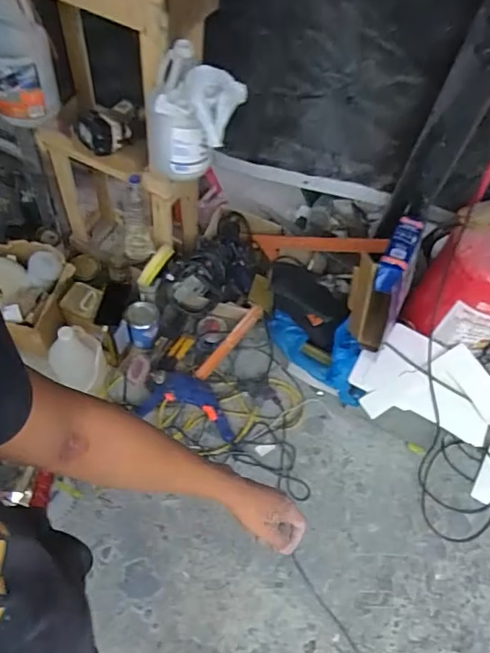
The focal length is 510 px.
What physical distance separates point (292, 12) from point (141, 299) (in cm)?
84.9

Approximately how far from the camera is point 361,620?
1.305 metres

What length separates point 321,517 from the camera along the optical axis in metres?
1.455

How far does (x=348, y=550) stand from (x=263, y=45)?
135.6 cm

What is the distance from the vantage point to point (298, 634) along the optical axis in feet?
4.183

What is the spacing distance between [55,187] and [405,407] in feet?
4.103

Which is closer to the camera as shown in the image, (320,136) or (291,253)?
(320,136)

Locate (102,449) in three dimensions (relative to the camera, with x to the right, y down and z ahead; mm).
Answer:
(-132, 114, 457)

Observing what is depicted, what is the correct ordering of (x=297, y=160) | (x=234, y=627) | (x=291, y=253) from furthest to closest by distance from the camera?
(x=291, y=253)
(x=297, y=160)
(x=234, y=627)

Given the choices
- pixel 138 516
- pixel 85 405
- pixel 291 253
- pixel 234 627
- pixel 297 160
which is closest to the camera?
pixel 85 405

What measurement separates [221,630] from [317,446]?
2.002 feet

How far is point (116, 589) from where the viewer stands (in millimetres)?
1295

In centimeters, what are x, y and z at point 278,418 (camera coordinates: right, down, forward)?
(10.8, 30.0, 160.5)

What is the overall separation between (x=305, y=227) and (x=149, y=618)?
1.513 meters

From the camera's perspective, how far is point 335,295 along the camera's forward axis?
1.661 m

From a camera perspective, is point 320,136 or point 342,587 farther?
point 320,136

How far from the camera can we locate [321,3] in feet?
4.040

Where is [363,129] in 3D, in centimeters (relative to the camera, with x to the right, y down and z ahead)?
(32.9, -54.1, 150.0)

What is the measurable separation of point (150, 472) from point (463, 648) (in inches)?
50.26

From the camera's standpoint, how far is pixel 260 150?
1577mm

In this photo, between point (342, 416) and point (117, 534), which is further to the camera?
point (342, 416)

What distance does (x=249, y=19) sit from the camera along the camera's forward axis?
4.185ft

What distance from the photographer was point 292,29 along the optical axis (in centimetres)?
128.7
